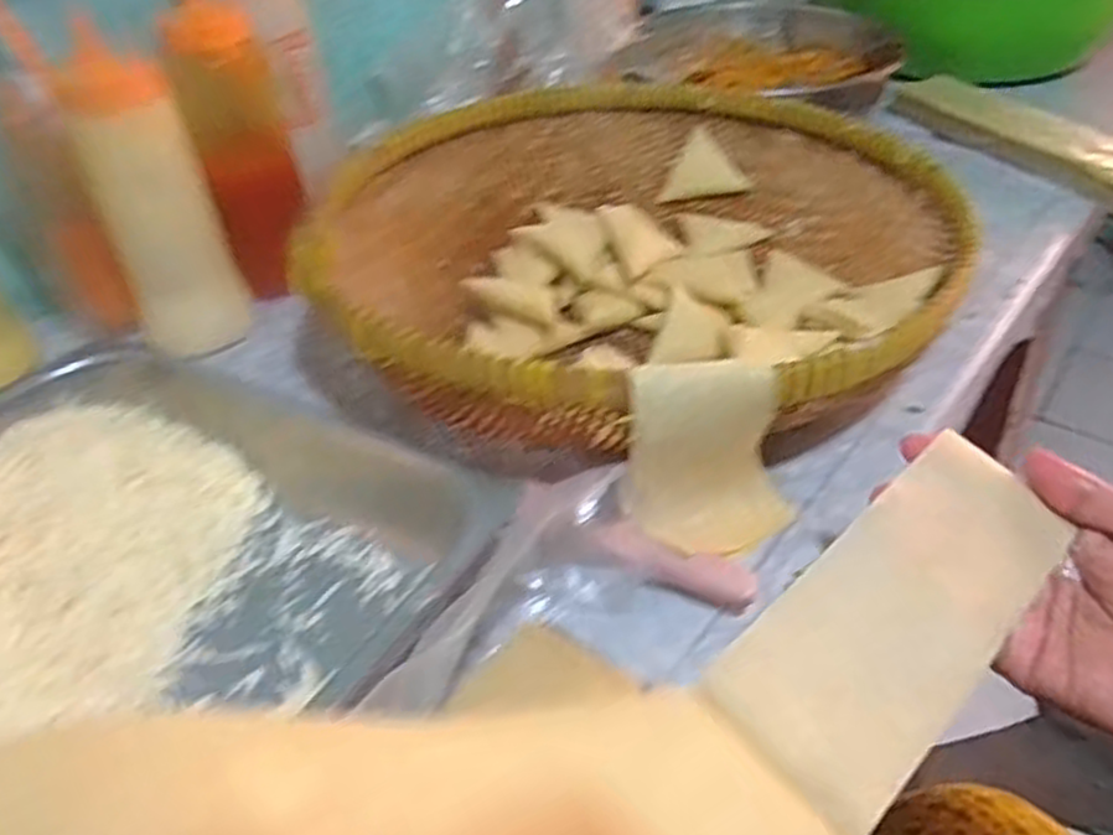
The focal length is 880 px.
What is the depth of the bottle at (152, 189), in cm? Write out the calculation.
Endpoints: (79, 21), (209, 354)
Real size ~ 24.6 cm
Size in pixels = sqrt((209 - 79)**2 + (354 - 21)**2) = 357 px
Distance from the camera = focal length * real size / size in pixels = 880 * 24.6 / 357 = 60.6 cm
